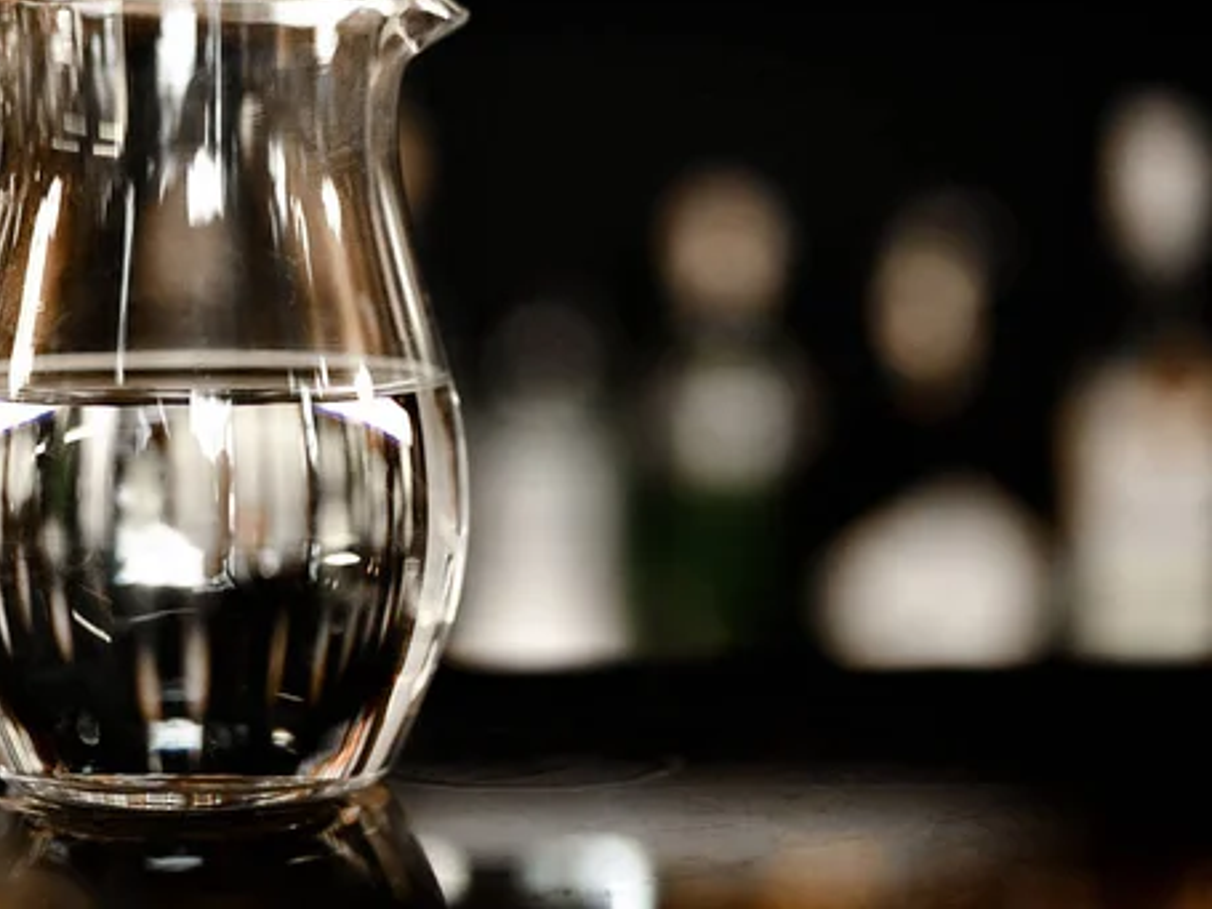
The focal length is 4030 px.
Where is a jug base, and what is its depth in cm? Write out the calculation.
Location: (177, 793)
Opposite edges: (9, 793), (376, 782)
Span in pixels = sqrt((376 - 9)^2 + (793 - 782)^2) = 367 px
Actual span ≈ 8.3 cm
Distance from the camera = focal length * actual span / span in pixels = 4030 * 8.3 / 367 = 91.1 cm
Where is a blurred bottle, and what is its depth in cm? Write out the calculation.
Location: (720, 430)
Opposite edges: (704, 659), (731, 169)
Span in pixels = sqrt((731 - 704)^2 + (659 - 169)^2) = 491 px
Actual span ≈ 27.4 cm
Distance from the camera = focal length * actual span / span in pixels = 4030 * 27.4 / 491 = 224.9 cm
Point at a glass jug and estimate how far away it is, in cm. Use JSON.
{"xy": [155, 387], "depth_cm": 90.6}
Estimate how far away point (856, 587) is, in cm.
226.1
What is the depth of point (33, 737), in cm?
91.5
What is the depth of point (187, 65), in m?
0.921
